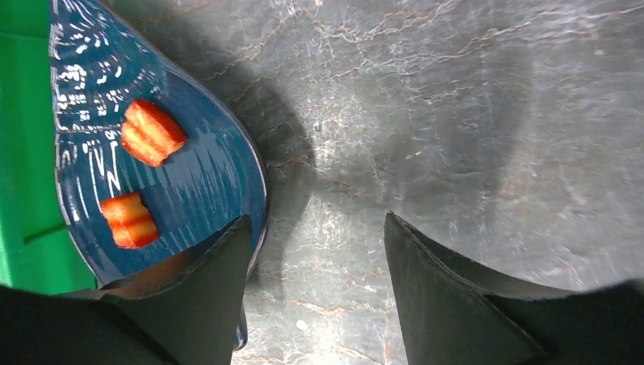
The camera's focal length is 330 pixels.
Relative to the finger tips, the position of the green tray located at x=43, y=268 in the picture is lower.
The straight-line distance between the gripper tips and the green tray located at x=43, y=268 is 7.9 inches.
